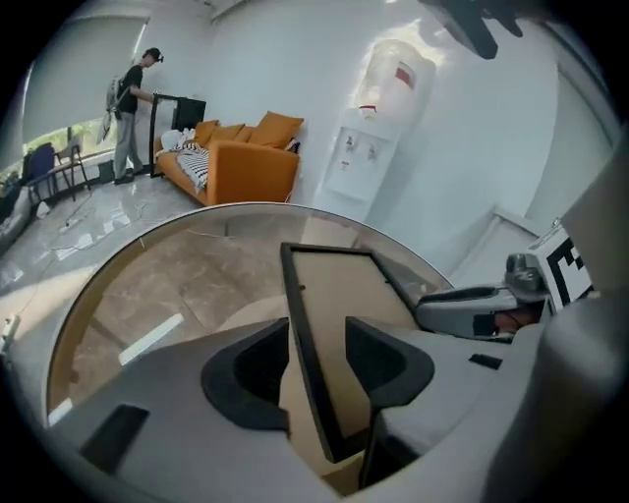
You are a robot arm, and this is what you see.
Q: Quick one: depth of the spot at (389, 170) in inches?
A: 33.9 in.
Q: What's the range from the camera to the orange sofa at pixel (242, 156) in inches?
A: 27.0 in.
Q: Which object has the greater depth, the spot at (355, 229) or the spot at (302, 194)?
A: The spot at (302, 194).
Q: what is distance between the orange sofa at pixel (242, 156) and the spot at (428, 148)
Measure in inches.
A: 43.8 in.
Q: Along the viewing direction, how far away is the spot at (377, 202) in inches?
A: 38.8 in.
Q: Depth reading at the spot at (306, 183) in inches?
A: 46.0 in.
